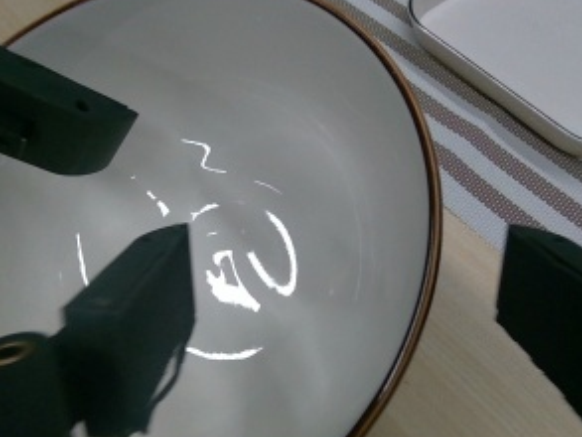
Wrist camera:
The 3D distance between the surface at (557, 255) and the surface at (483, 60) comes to 8.1 inches.
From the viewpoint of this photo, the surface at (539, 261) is 3.2 inches away.
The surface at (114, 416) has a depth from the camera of 2.5 inches.
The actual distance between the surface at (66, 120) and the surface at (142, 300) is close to 1.8 inches.
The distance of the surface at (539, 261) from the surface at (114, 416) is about 3.1 inches.
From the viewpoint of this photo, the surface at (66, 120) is 3.6 inches away.
